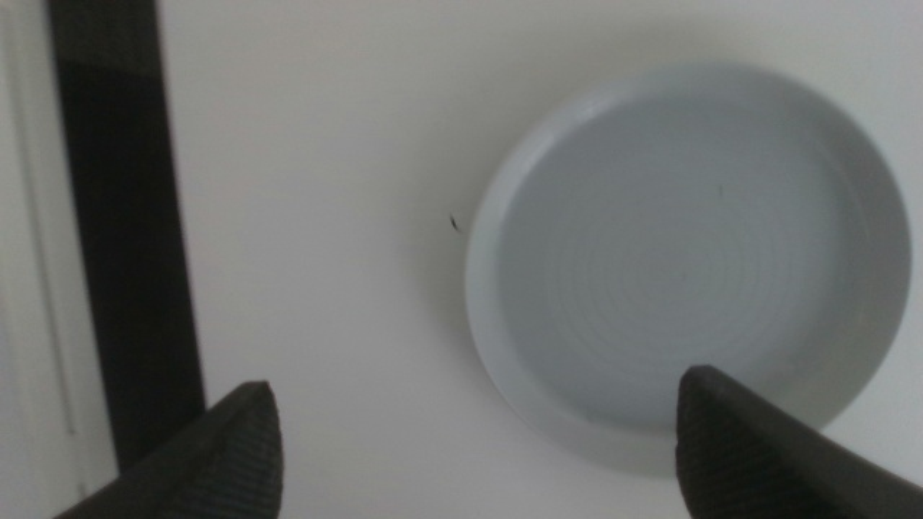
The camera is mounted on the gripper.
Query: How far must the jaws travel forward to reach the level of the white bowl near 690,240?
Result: Close to 16.8 cm.
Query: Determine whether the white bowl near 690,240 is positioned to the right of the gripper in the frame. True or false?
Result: true
